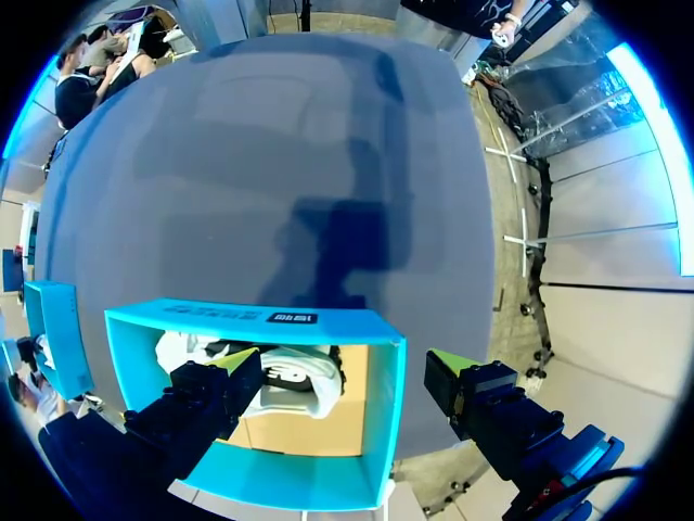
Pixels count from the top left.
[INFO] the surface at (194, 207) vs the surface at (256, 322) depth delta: 3.6 in.
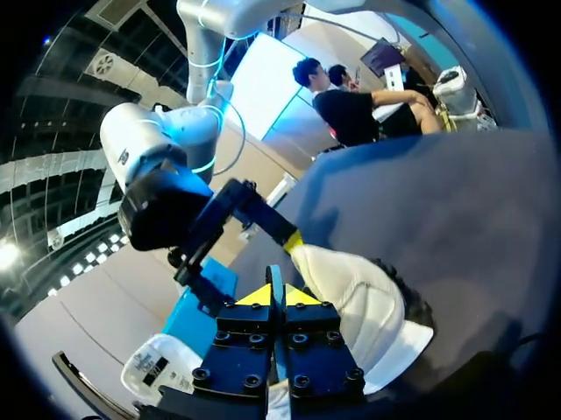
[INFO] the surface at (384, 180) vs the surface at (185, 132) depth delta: 1.7 in.
